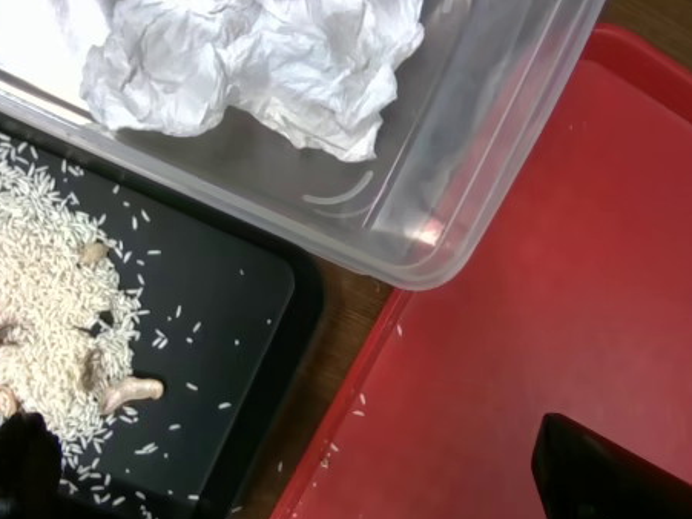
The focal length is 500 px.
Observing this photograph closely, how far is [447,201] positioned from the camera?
0.860 feet

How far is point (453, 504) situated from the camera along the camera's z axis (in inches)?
11.70

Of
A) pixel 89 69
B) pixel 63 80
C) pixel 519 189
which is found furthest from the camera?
pixel 519 189

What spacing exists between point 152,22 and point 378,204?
0.14 meters

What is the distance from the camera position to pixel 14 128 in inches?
8.96

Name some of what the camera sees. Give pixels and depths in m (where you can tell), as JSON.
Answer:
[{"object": "black tray", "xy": [220, 294], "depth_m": 0.257}, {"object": "clear tub", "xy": [497, 125]}]

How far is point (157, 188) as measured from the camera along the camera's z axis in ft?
0.80

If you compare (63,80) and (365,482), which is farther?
(365,482)

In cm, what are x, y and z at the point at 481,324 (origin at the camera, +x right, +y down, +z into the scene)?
(7.5, 3.7, 28.8)

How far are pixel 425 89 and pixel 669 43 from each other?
14.4 cm

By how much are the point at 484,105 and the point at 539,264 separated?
3.72 inches

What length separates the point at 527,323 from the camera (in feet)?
0.96

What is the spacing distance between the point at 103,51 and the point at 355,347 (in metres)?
0.19

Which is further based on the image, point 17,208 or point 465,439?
point 465,439

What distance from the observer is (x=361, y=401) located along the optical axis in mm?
279

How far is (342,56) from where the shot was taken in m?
0.23

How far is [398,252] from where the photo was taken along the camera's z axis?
0.864ft

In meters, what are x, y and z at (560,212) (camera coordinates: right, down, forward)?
(0.119, -0.026, 0.290)
